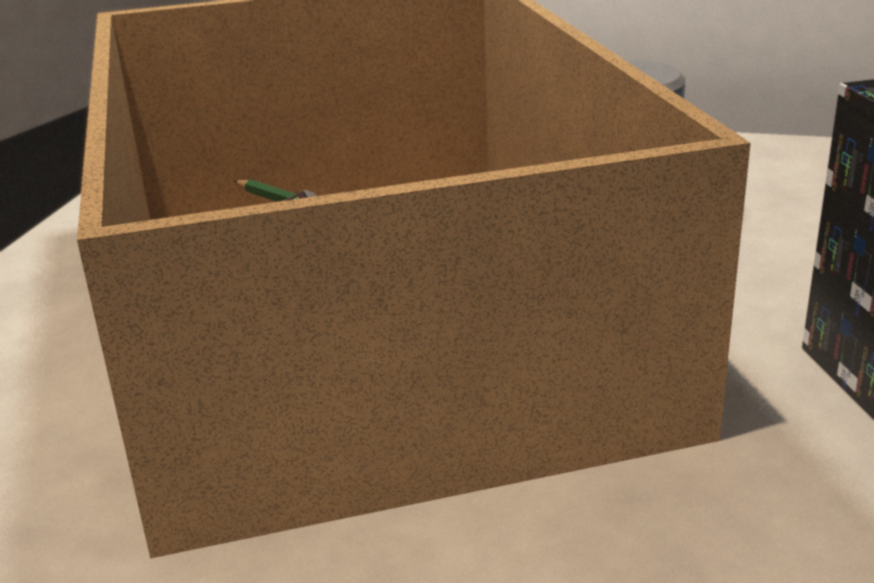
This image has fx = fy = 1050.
- the point at (872, 405) depth estimate: 58 cm
- the point at (402, 79) z distance from camera: 84 cm
- the point at (814, 63) range from camera: 103 cm
- dist the point at (402, 79) to the point at (46, 86): 295 cm
- farther one between the point at (737, 371) and the point at (46, 86): The point at (46, 86)
- the point at (338, 456) distance to camera: 51 cm
- camera range to the point at (444, 72): 84 cm
